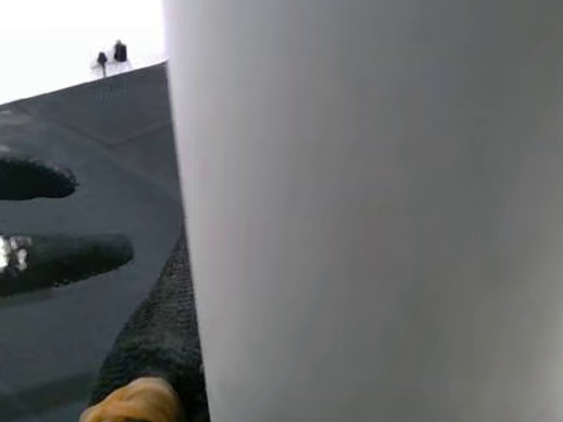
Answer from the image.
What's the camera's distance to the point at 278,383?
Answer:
5.9 centimetres
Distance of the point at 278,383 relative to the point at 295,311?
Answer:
1.1 centimetres
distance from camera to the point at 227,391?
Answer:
6.2 centimetres
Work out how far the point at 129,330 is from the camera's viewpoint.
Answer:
6.8 centimetres
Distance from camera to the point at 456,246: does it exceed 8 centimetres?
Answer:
Nope
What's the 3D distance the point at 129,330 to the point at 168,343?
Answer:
0.7 centimetres
